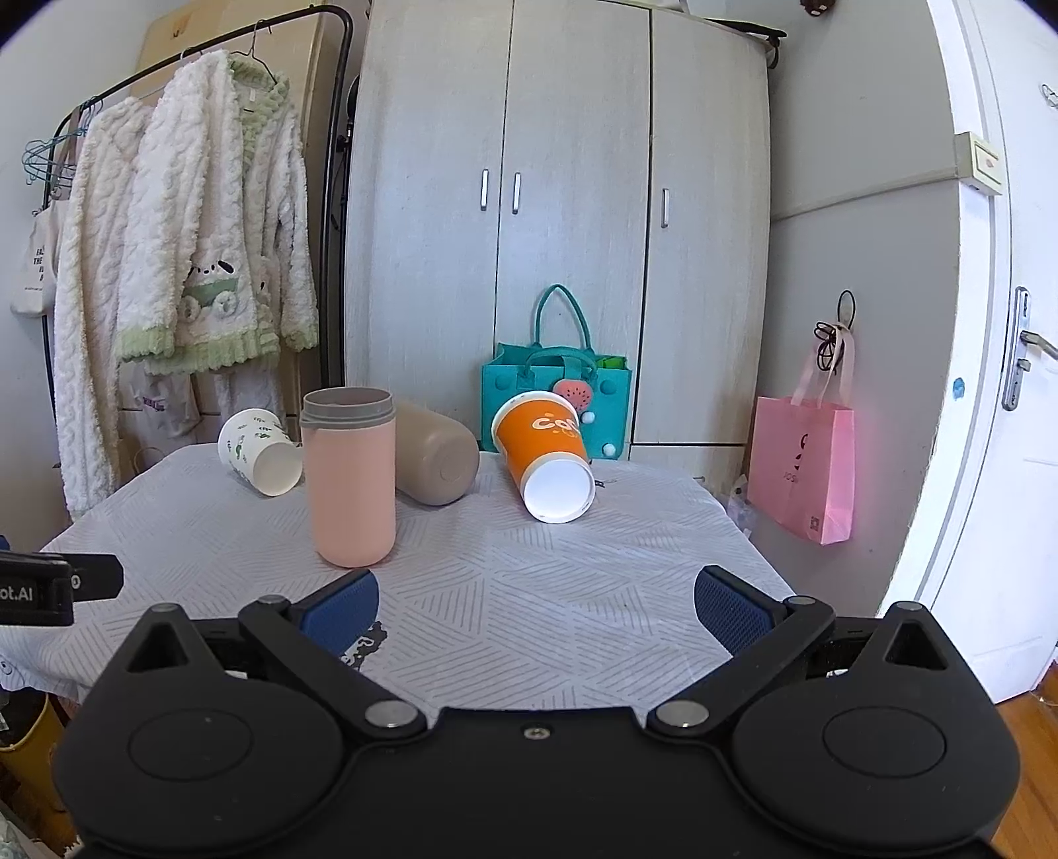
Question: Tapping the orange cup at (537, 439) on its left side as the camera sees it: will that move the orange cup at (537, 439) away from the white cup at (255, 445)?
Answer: Yes.

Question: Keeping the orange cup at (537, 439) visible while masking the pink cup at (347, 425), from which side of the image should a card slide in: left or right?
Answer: Left.

